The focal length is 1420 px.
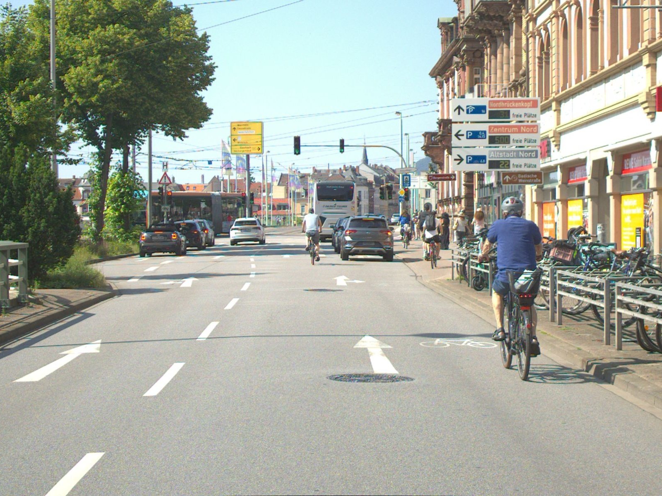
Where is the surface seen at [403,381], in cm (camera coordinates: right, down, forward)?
(70, 127, 1361)

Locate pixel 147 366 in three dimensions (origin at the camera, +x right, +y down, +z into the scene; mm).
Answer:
(-2000, 1276, 15428)

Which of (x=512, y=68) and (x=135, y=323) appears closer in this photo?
(x=135, y=323)

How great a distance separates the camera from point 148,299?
27.2 meters

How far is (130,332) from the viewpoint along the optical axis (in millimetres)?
20096

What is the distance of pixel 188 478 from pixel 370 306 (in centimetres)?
1564

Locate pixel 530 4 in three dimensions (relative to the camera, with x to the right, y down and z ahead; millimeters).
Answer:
(7579, -9209, 53897)

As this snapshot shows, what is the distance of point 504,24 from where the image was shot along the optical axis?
60.6 meters

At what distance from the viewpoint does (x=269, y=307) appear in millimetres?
23930

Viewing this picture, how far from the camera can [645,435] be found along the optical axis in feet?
33.8

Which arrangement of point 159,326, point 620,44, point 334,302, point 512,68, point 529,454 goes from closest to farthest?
point 529,454 → point 159,326 → point 334,302 → point 620,44 → point 512,68

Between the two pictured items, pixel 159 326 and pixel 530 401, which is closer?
pixel 530 401

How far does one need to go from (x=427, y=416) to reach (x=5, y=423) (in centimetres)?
339

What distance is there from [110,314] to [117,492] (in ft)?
52.1

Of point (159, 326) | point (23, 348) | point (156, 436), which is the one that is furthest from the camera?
point (159, 326)

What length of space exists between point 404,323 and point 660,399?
8.87m

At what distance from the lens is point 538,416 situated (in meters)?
11.3

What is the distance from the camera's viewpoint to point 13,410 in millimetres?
12183

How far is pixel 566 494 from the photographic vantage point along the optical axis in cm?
815

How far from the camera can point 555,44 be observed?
157 ft

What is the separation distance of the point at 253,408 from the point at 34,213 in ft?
63.4

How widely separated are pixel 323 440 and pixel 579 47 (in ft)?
115
